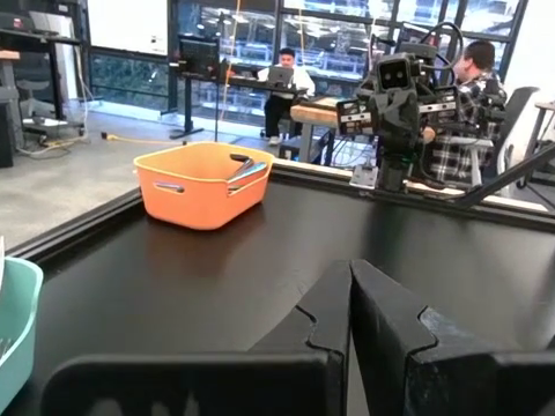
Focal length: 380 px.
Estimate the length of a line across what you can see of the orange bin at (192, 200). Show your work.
True size: about 18.9 cm
Edges: (140, 186), (266, 186)
Size in the image = 266 - 140 = 126 px
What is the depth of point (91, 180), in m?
2.813
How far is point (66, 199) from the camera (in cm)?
246.0
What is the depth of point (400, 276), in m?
0.466
